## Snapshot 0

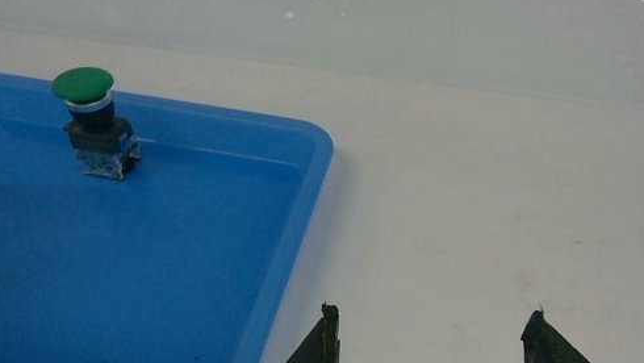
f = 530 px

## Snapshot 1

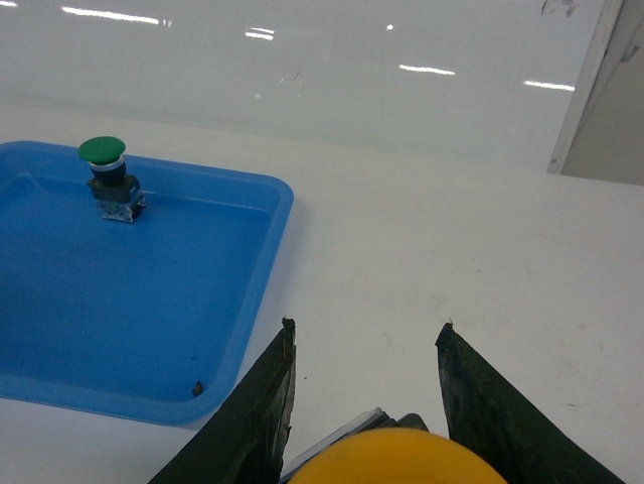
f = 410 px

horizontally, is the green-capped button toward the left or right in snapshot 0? left
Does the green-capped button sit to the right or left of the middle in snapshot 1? left
